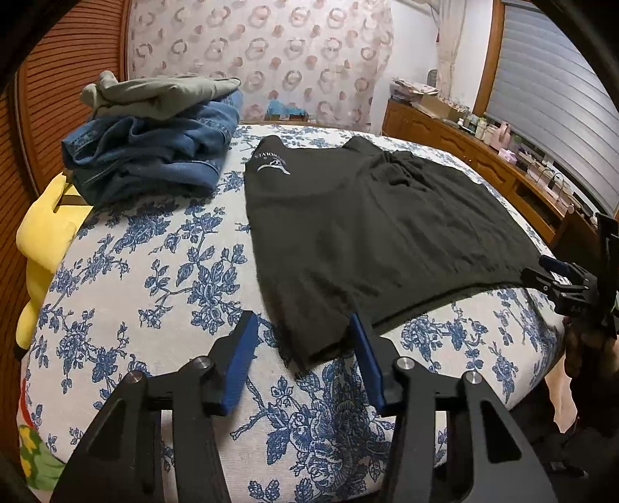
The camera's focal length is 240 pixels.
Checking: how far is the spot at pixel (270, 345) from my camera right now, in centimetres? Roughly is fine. 12
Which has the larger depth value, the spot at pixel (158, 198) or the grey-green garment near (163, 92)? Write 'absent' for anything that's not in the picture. spot at pixel (158, 198)
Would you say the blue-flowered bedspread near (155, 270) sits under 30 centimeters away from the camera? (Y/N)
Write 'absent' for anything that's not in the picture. Y
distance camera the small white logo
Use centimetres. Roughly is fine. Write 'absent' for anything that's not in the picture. 23
